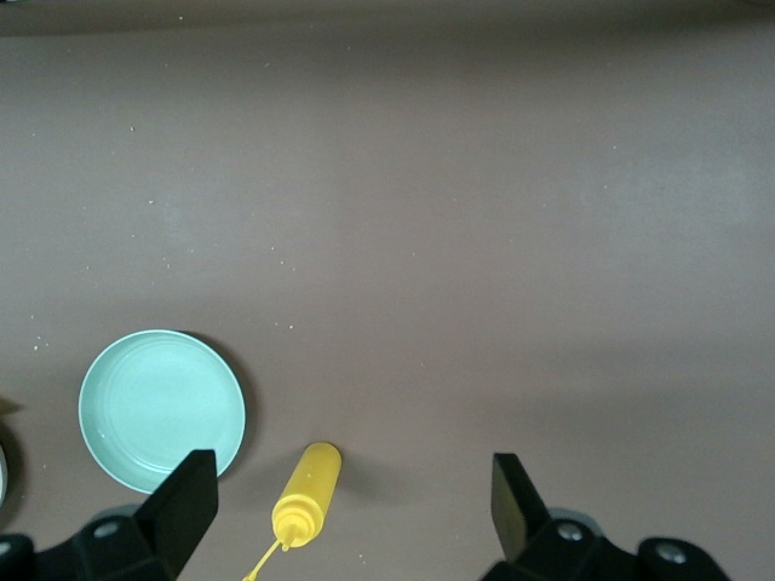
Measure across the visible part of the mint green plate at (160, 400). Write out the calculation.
Physical size ≈ 19.4 cm
Edges: (82, 428), (239, 387)
Apparent size = √((239 - 82)² + (428 - 387)²) = 162 px
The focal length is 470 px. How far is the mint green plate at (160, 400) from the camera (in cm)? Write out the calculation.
Depth = focal length × physical size / apparent size = 470 × 19.4 / 162 = 56.3 cm
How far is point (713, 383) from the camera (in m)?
0.542
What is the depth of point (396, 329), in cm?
55.3
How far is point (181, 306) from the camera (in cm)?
56.2
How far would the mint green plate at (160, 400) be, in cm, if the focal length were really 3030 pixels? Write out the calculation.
Depth = focal length × physical size / apparent size = 3030 × 19.4 / 162 = 362.9 cm
